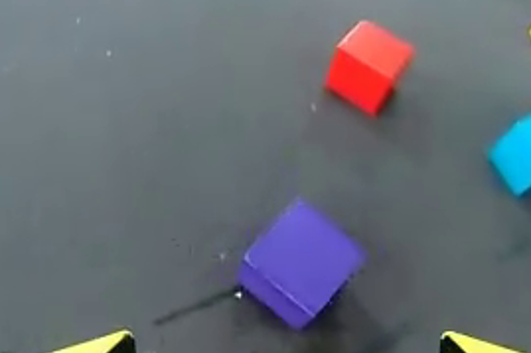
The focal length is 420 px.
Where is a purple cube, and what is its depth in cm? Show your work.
Pixel: (301, 259)
Opposite edges: (263, 233), (334, 296)
Apparent span = √((334 - 263)² + (296 - 233)²) = 95 px
Real span ≈ 3.0 cm
Depth = focal length × real span / apparent span = 420 × 3.0 / 95 = 13.3 cm
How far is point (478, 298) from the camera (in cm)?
17.0
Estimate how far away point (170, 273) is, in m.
0.150
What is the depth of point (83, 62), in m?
0.187
